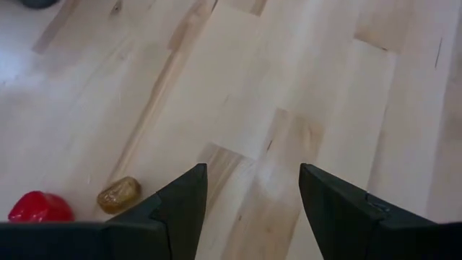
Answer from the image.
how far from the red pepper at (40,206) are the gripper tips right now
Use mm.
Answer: 145
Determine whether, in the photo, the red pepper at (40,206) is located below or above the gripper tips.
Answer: below
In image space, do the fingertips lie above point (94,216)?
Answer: yes
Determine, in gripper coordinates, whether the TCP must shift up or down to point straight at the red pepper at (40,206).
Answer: down
